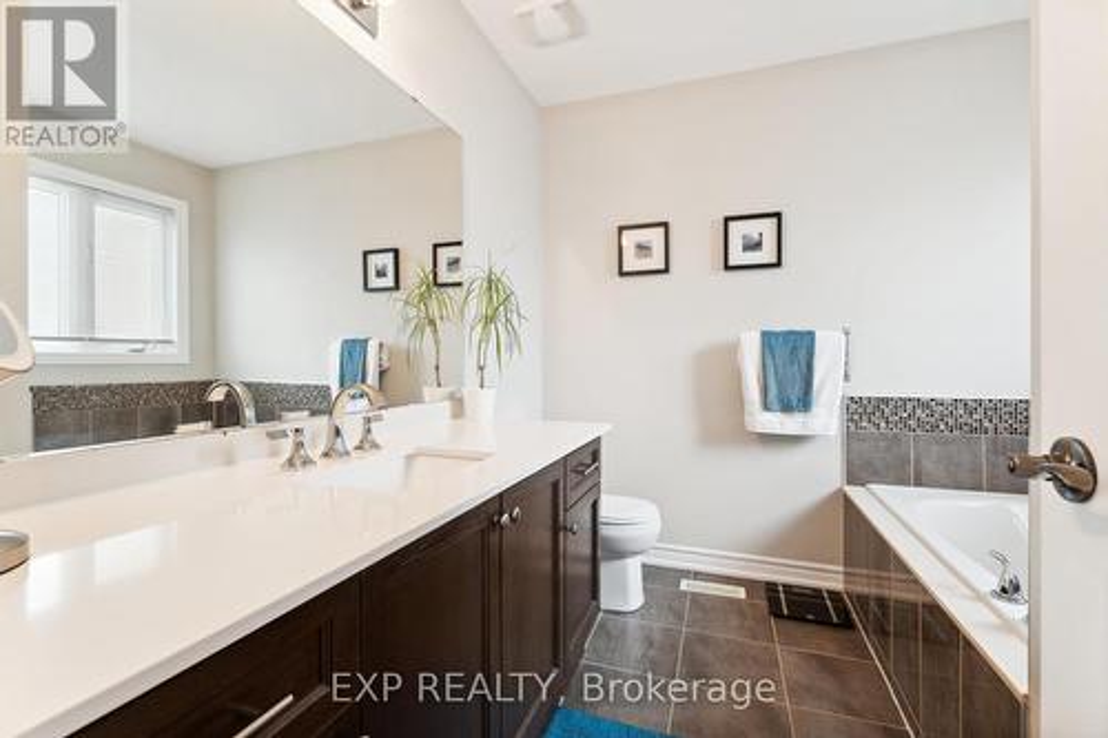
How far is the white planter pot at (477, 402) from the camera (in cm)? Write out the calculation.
Edges: (478, 387), (478, 422)
True span: about 14.0 cm
Apparent span = 422 - 387 = 35 px
Focal length: about 490 px
Distance = focal length * true span / apparent span = 490 * 14.0 / 35 = 196.0 cm
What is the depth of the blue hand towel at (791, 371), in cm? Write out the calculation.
Edges: (788, 329), (788, 414)
True span: about 39.8 cm
Apparent span = 414 - 329 = 85 px
Distance = focal length * true span / apparent span = 490 * 39.8 / 85 = 229.4 cm
